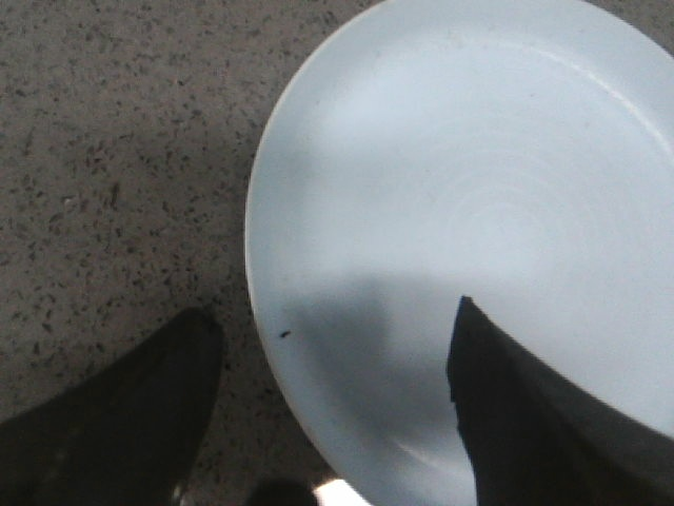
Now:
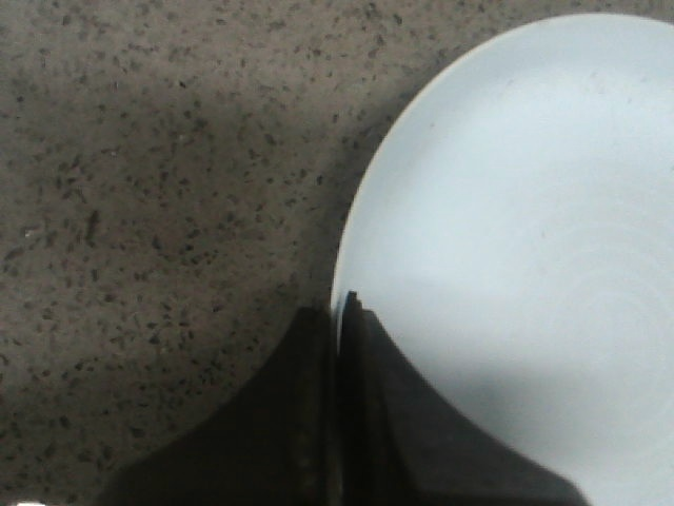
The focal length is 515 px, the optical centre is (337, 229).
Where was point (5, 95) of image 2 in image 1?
[45, 96]
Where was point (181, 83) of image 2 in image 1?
[181, 82]
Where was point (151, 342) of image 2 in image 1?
[163, 283]
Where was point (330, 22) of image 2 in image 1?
[300, 28]
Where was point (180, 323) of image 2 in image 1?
[186, 268]
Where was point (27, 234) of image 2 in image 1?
[66, 202]
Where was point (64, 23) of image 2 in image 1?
[88, 39]
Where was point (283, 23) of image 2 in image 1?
[262, 31]
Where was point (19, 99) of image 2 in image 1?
[55, 99]
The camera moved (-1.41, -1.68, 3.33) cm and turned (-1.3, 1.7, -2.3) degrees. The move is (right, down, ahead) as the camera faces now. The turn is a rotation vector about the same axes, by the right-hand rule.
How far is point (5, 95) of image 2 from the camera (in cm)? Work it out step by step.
Same point in image 1: (45, 96)
Lens distortion: small
With the camera's turn undone = (45, 96) rotated by (1.3, -1.7, 2.3) degrees = (28, 69)
Shift in y = 69 - 95 = -26 px
Pixels from centre = 69 - 229 = -160 px
Depth = (focal length × move down - pixels from centre × move ahead) / shift = (515 × (-1.68) - (-160) × 3.33) / (-26) = (-865.2 - (-532.8)) / (-26) = -332.4 / (-26) = 12.8 cm
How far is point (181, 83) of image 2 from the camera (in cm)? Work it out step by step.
Same point in image 1: (181, 82)
Lens distortion: small
With the camera's turn undone = (181, 82) rotated by (1.3, -1.7, 2.3) degrees = (169, 61)
Shift in y = 61 - 83 = -22 px
Pixels from centre = 61 - 229 = -168 px
Depth = (focal length × move down - pixels from centre × move ahead) / shift = (515 × (-1.68) - (-168) × 3.33) / (-22) = (-865.2 - (-559.44)) / (-22) = -305.76 / (-22) = 13.9 cm
